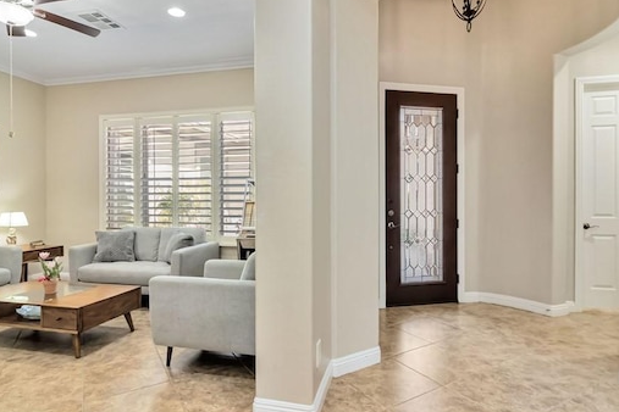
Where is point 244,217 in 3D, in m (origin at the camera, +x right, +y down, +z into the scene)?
(-0.85, 0.15, 5.12)

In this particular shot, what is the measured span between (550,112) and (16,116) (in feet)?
22.2

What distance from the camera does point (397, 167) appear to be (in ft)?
14.0

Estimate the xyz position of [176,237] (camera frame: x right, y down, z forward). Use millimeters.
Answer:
(-1654, 388, 4830)

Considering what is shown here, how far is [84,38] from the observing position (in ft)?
14.8

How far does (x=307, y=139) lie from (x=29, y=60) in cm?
507

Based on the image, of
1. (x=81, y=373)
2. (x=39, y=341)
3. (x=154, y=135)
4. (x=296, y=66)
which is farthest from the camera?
(x=154, y=135)

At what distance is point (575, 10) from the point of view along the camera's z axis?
12.2 ft

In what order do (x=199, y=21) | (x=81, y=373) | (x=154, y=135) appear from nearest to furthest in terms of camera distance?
(x=81, y=373) < (x=199, y=21) < (x=154, y=135)

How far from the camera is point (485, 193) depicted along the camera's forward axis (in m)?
4.41

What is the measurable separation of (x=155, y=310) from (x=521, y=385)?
8.07ft

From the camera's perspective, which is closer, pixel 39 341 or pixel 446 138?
pixel 39 341

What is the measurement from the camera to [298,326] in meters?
2.06

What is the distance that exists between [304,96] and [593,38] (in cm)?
315

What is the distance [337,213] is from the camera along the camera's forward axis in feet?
8.65

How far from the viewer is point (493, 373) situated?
2.64 meters

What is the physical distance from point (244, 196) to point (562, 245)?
146 inches

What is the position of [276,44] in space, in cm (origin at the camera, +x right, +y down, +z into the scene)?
(-17, -84, 206)

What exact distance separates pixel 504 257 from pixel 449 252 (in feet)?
1.87

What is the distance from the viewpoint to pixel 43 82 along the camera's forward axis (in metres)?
5.92

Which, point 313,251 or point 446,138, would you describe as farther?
point 446,138

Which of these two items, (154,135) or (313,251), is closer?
(313,251)

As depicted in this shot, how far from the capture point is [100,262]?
4.77m
